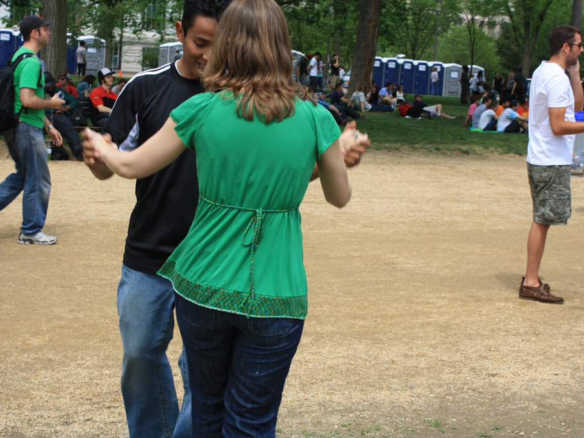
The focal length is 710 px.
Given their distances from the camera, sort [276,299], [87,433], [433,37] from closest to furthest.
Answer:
1. [276,299]
2. [87,433]
3. [433,37]

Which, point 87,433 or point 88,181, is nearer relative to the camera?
point 87,433

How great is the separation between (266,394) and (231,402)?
0.38 ft

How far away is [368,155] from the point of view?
14955 mm

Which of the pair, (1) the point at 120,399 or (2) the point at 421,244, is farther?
(2) the point at 421,244

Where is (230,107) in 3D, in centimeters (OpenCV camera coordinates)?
(-18, -33, 208)

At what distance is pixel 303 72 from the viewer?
92.4ft

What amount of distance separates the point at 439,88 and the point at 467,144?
31.2 meters

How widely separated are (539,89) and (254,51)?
13.7 ft

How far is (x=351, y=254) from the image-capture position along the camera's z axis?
23.0 ft

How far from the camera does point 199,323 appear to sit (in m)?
2.20

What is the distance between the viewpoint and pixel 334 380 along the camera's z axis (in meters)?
4.03

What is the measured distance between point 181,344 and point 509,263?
12.5 feet

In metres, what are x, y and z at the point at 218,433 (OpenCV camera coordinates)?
(-0.24, 0.70, 2.33)

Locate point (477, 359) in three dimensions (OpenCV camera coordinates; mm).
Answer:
(1145, 868, 4428)

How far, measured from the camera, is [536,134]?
18.9 feet

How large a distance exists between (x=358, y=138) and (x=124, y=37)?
65.6m

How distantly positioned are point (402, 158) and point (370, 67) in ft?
43.6

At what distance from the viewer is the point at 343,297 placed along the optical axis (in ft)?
18.5

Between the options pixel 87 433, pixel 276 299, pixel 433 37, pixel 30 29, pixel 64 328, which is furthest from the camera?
pixel 433 37

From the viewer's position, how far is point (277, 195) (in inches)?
84.3

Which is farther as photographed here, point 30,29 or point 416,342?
point 30,29

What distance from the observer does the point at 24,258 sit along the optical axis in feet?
21.0
